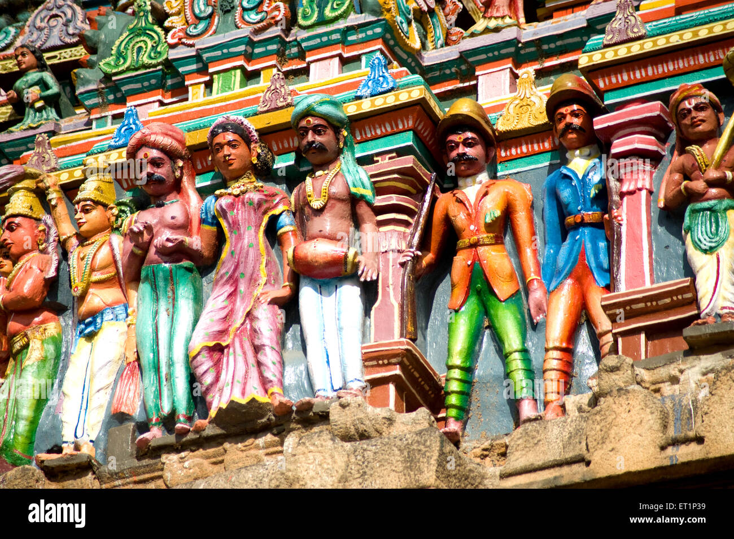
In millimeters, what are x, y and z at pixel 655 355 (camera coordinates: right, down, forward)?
(1988, 593, 9695)

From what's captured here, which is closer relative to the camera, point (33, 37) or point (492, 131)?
point (492, 131)

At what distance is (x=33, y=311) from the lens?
40.3 feet

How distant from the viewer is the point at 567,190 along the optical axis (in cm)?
1088

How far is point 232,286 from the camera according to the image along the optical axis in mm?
11203

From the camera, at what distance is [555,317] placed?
10406 mm

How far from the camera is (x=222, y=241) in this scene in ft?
38.5

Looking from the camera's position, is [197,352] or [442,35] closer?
[197,352]

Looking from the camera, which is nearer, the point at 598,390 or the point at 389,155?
the point at 598,390

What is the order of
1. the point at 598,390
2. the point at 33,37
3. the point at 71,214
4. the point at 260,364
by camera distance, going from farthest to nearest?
1. the point at 33,37
2. the point at 71,214
3. the point at 260,364
4. the point at 598,390

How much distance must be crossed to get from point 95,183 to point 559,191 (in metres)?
4.16

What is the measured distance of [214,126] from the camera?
11.7 metres

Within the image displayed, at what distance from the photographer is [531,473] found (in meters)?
9.36

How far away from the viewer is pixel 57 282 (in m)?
12.4

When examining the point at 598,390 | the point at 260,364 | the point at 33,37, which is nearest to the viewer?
the point at 598,390

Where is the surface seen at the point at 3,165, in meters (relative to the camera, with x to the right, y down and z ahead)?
(-3.65, -1.05, 14.14)

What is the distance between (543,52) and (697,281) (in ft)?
11.4

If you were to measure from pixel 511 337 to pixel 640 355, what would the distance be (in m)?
1.12

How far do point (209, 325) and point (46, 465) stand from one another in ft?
5.47

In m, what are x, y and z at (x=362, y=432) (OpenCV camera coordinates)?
(-0.03, 1.11, 9.63)

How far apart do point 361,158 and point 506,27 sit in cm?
206

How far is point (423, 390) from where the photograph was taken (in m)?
10.7
